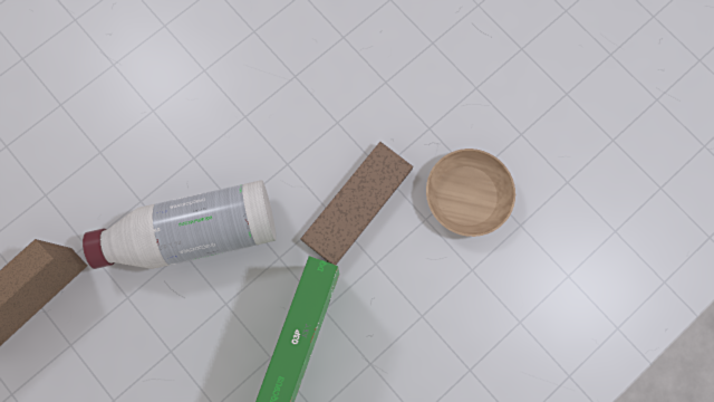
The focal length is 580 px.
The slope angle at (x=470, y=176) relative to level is 0°.
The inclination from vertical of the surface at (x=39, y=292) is 0°.
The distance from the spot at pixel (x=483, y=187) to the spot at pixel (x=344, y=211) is 121 mm.
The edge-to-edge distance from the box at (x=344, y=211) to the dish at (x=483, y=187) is 15 mm.
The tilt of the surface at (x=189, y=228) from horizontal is 12°.
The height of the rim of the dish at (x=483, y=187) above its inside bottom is 16 mm.
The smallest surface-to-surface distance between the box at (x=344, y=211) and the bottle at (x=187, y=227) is 19 mm.
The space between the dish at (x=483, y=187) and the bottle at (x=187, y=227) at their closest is 127 mm.
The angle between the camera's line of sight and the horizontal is 79°.
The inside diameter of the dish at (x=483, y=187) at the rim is 70 mm.
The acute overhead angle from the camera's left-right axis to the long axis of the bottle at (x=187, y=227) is 13°.
